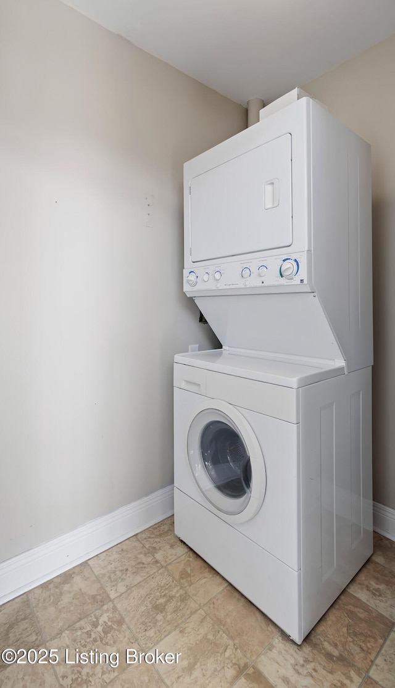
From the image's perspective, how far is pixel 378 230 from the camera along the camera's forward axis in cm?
182

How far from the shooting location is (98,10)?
5.18ft

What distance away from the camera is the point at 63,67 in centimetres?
155

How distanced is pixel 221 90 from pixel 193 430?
2089mm

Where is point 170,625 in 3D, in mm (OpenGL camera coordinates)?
(-104, -1086, -1332)

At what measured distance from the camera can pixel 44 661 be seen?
3.95 feet

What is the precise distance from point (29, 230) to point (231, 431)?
4.04ft

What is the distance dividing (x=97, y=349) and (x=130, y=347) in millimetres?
186

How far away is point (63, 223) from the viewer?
158 centimetres

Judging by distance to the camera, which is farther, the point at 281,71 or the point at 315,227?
the point at 281,71

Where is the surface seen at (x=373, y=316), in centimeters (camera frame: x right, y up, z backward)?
(93, 15, -182)

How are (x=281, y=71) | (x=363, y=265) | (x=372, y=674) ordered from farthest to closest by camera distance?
(x=281, y=71) → (x=363, y=265) → (x=372, y=674)

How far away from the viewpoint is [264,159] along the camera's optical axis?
1.34 m

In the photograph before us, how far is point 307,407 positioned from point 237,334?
65 cm

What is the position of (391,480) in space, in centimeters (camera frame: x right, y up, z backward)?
(103, -72, -182)

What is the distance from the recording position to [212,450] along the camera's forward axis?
5.38ft

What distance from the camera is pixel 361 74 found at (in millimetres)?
1842

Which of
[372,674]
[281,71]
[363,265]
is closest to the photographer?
[372,674]

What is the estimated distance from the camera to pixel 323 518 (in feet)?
4.29

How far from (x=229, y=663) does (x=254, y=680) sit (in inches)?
3.8

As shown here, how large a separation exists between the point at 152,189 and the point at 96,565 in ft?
6.37

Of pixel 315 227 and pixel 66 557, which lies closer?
pixel 315 227
